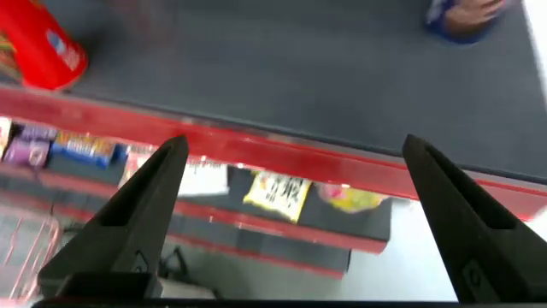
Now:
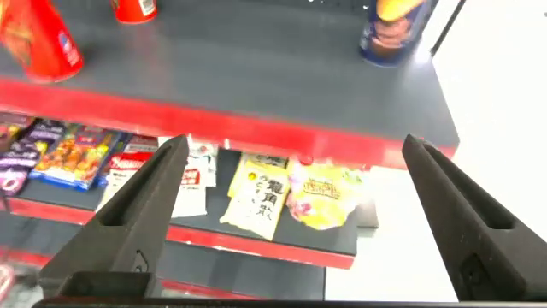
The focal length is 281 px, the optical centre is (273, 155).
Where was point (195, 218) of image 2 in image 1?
[216, 198]
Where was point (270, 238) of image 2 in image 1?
[295, 218]
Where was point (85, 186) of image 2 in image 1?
[106, 161]
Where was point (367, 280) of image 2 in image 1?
[395, 244]
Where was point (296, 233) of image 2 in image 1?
[323, 214]
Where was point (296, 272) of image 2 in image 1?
hidden
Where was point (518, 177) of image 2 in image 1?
out of view
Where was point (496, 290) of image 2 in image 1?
on the gripper
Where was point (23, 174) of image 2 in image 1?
[46, 147]
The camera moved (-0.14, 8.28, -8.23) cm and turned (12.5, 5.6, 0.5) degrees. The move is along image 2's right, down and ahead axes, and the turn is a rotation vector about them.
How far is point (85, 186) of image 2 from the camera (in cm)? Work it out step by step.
Match in image 1: (106, 161)
Lens distortion: small
Without the rotation = (106, 161) rotated by (-12.5, -5.6, -0.5) degrees = (61, 228)
Parallax in y = 228 - 186 = 42 px
Pixels from centre = 228 - 155 = 73 px
Depth = (focal length * move down - pixels from centre * move ahead) / parallax = (281 * 8.28 - 73 * (-8.23)) / 42 = (2326.68 - (-600.79)) / 42 = 2927.47 / 42 = 69.7 cm
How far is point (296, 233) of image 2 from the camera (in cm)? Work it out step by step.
Match in image 1: (323, 214)
Lens distortion: small
Without the rotation = (323, 214) rotated by (-12.5, -5.6, -0.5) degrees = (298, 281)
Parallax in y = 281 - 233 = 48 px
Pixels from centre = 281 - 155 = 126 px
Depth = (focal length * move down - pixels from centre * move ahead) / parallax = (281 * 8.28 - 126 * (-8.23)) / 48 = (2326.68 - (-1036.98)) / 48 = 3363.66 / 48 = 70.1 cm
